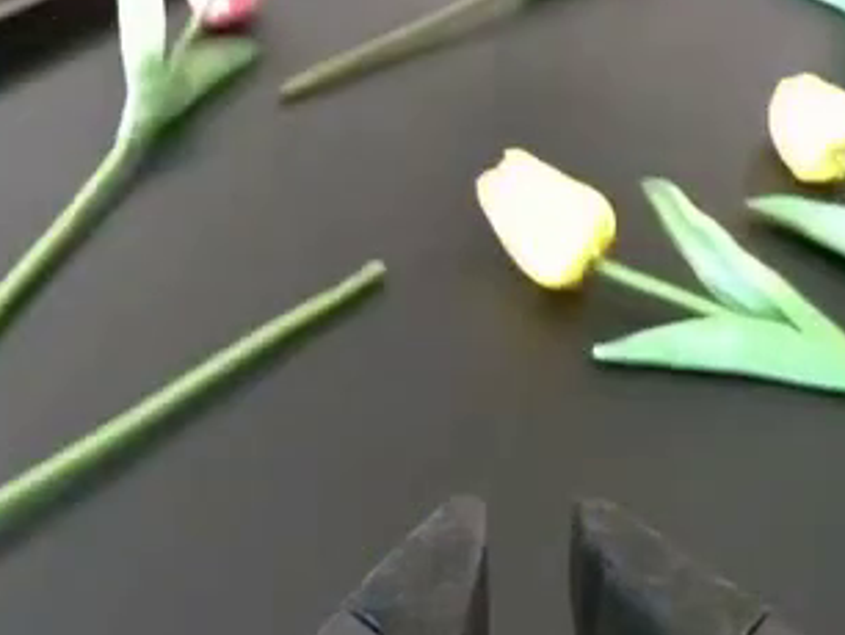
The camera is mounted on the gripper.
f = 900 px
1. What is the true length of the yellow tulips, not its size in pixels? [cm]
around 4.6 centimeters
